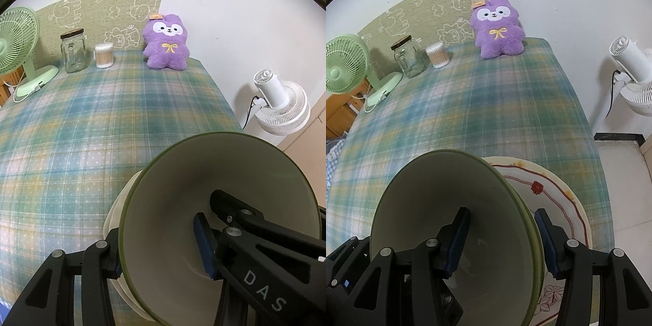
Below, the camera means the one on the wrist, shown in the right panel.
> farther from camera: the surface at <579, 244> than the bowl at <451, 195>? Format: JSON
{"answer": false}
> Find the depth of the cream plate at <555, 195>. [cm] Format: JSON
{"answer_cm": 14.4}
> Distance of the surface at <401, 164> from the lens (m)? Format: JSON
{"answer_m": 0.273}
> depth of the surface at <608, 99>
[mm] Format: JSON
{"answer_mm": 440}
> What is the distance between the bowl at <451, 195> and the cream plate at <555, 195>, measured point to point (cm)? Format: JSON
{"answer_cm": 9.7}
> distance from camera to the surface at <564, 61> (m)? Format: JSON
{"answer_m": 0.488}
